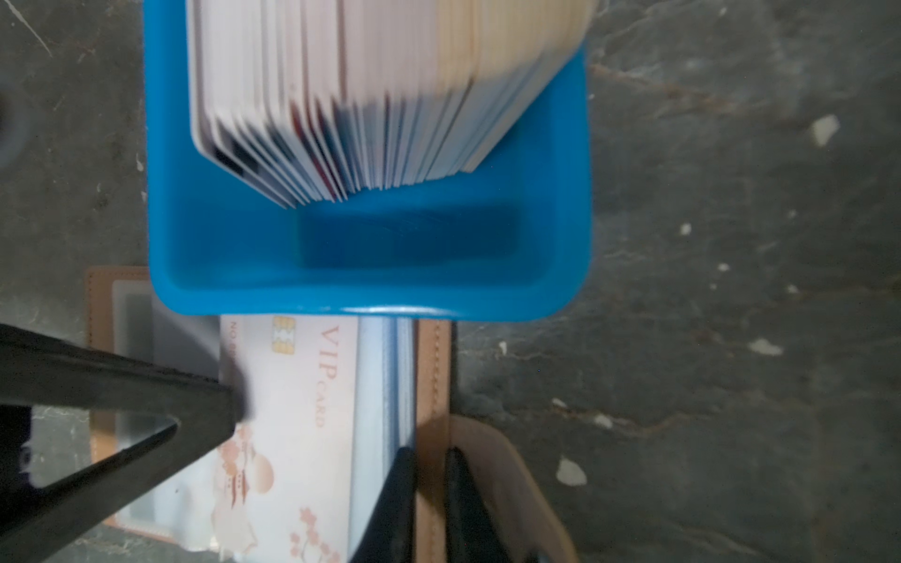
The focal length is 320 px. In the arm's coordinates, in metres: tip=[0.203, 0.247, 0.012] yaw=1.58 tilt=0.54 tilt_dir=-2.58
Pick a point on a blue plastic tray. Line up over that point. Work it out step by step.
Blue plastic tray: pixel (467, 247)
Where the gripper would land: (436, 462)
Error right in the image ≈ 0.009 m
Error up in the image ≈ 0.061 m
Image right, in the arm's axes = (cos(yaw), sin(yaw)) = (cos(1.58), sin(1.58)) = (-0.009, 1.000)
Image up, in the arm's axes = (-sin(yaw), cos(yaw)) = (-1.000, -0.009)
Move = error right × image right + error up × image up = 0.009 × (-0.009, 1.000) + 0.061 × (-1.000, -0.009) = (-0.061, 0.008) m
Goal = tip + move = (0.203, 0.247) + (-0.061, 0.008) = (0.142, 0.255) m
Distance to move = √((-0.061)² + 0.008²) = 0.062 m
Lined up to begin with (within 0.02 m)? 0.062 ≥ 0.02, so no
